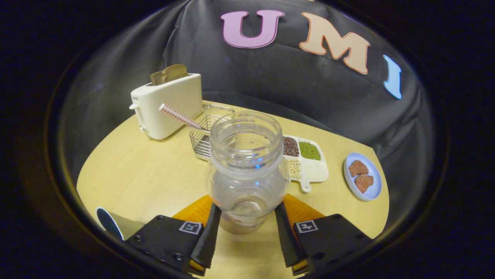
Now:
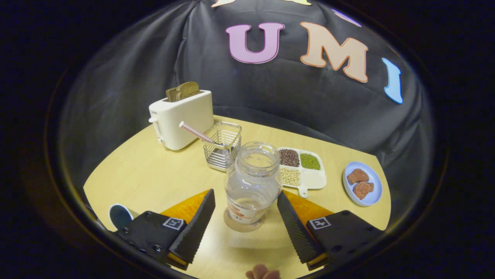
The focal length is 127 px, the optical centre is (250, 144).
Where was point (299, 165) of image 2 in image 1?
[299, 154]
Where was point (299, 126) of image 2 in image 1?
[294, 114]
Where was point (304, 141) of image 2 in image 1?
[301, 128]
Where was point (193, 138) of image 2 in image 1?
[179, 125]
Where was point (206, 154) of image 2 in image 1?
[193, 142]
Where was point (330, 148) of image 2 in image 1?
[329, 138]
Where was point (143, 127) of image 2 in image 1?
[127, 117]
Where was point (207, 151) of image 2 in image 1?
[194, 139]
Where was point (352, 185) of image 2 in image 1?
[354, 177]
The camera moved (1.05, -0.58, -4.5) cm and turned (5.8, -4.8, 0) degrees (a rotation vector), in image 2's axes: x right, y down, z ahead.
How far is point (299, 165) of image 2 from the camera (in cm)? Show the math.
In image 1: (299, 154)
Lens distortion: small
With the camera's turn undone = (299, 154) rotated by (-5.8, 4.8, 0) degrees = (312, 168)
Disparity in x = 312 - 299 = 13 px
Pixels from centre = 312 - 250 = 62 px
Depth = (focal length * move right - pixels from centre * move ahead) / disparity = (127 * 1.05 - 62 * (-4.5)) / 13 = (133.35 - (-279)) / 13 = 412.35 / 13 = 31.7 cm
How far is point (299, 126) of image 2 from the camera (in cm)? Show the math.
In image 1: (294, 114)
Lens distortion: too large to triangulate
Estimated depth ≈ 63.2 cm
